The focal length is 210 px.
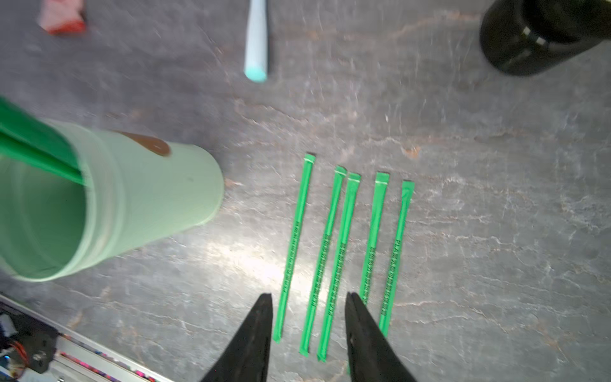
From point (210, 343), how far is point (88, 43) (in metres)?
0.446

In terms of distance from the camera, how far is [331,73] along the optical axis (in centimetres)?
26.5

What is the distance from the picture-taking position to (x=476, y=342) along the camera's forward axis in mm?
255

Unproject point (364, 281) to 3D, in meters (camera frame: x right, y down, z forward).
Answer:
(0.072, 0.112, 0.268)

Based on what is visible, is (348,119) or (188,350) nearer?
(348,119)

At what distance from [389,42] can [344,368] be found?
38.4 cm

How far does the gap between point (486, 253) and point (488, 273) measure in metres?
0.022

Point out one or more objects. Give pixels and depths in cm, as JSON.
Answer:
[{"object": "black pot", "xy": [529, 42], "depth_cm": 19.7}]

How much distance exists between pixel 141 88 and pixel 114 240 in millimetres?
238

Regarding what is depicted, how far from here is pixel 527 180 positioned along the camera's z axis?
0.784 ft

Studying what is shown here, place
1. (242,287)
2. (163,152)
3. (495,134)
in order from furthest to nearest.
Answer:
(242,287)
(495,134)
(163,152)

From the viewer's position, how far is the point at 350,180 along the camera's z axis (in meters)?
0.265

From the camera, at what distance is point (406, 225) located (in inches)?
10.25

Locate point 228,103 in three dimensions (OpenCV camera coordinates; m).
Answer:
(-0.105, -0.102, 0.286)

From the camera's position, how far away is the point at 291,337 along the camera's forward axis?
0.288 meters

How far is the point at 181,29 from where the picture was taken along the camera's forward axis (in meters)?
0.292

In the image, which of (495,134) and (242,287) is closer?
(495,134)

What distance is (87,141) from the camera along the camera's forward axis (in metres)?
0.146
